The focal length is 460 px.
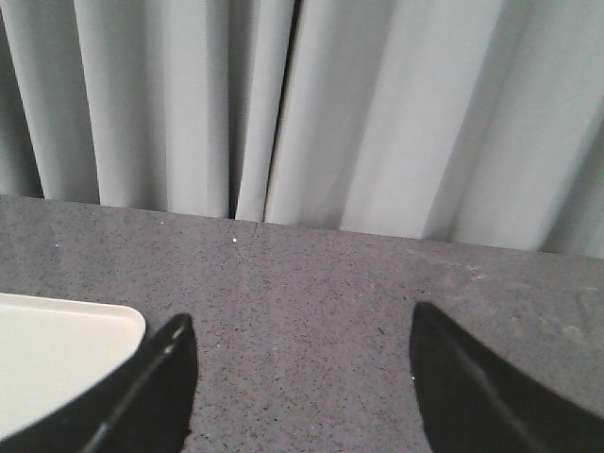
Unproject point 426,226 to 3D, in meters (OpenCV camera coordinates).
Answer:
(0.187, 0.015, 0.685)

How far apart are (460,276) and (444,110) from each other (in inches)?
8.63

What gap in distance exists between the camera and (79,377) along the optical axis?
43.8cm

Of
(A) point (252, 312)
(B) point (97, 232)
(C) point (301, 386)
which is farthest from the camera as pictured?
(B) point (97, 232)

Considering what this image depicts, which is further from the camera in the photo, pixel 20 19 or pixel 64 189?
pixel 64 189

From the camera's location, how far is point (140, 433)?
7.6cm

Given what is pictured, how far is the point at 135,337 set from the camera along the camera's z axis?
48.0 centimetres

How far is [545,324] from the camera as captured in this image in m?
0.56

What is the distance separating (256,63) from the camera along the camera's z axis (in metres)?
0.56

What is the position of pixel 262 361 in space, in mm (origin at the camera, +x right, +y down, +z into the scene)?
(-37, 150, 478)

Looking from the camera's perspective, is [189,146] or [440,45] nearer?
[440,45]

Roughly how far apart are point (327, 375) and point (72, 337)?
0.859ft

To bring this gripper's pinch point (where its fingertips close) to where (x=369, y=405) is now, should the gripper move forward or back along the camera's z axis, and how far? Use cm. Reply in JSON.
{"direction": "forward", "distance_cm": 33.3}

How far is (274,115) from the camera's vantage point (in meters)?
0.60

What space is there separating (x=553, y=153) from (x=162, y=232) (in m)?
0.54

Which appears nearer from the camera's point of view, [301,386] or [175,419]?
[175,419]

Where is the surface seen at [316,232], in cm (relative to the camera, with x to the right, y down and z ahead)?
(2.6, 2.5, 67.7)

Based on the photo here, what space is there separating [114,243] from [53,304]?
12.7 centimetres

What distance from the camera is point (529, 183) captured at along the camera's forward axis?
65.2 cm

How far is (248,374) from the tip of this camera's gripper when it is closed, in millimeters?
373

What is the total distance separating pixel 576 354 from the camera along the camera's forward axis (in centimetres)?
52.9

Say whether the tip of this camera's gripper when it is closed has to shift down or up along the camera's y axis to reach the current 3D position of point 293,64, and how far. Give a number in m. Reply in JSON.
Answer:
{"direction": "up", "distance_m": 0.217}

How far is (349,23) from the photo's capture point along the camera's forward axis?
550 millimetres

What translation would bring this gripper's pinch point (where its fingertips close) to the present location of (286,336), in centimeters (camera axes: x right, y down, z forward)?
(-1.7, 10.0, 39.3)

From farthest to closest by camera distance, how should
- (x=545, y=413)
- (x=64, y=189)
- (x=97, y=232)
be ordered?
(x=64, y=189), (x=97, y=232), (x=545, y=413)

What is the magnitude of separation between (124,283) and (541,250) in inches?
23.57

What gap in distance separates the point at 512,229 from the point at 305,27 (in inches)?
16.56
